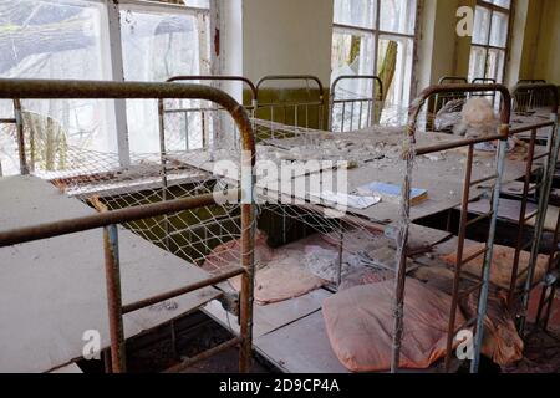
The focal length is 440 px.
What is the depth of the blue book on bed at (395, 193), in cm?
216.4
